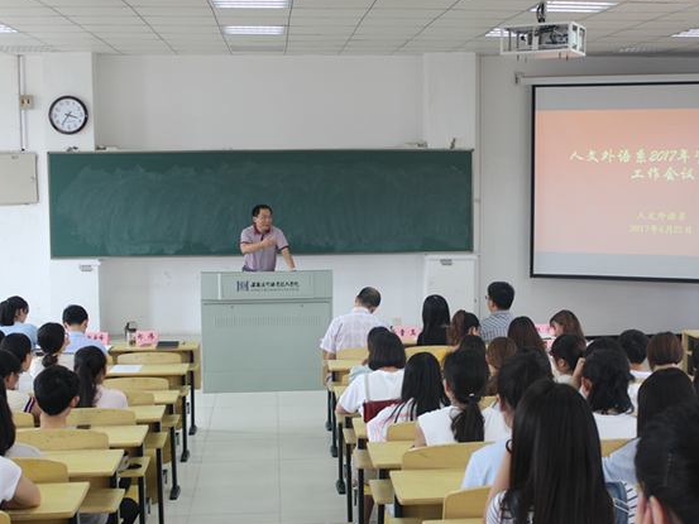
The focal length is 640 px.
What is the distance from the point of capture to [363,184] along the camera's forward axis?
7176 millimetres

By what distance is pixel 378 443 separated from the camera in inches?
101

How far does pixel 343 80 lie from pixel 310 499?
503cm

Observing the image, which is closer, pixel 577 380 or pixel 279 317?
pixel 577 380

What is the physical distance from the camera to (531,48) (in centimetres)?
410

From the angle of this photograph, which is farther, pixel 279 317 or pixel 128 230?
pixel 128 230

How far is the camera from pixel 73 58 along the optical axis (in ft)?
22.8

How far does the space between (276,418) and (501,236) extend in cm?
378

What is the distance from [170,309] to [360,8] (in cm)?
400

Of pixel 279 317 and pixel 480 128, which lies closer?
pixel 279 317

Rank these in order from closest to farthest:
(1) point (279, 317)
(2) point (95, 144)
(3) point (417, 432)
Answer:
(3) point (417, 432) < (1) point (279, 317) < (2) point (95, 144)

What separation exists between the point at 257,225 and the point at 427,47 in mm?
2764

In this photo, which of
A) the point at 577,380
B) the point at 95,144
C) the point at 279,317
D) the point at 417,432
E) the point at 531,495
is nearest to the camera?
the point at 531,495

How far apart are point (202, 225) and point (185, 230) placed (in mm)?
205

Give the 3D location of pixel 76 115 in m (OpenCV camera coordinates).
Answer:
(-2.93, -1.57, 6.95)

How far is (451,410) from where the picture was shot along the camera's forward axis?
2423 millimetres

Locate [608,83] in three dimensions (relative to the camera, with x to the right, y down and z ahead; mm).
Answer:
(2896, -1992, 7034)

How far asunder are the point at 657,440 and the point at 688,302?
7.60 metres

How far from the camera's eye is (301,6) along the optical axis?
5345mm

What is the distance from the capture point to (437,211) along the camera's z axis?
7213 millimetres

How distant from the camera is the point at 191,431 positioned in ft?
15.4

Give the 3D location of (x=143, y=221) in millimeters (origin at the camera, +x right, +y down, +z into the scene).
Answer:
(-2263, -444, 7081)

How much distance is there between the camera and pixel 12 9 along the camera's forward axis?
5.38m
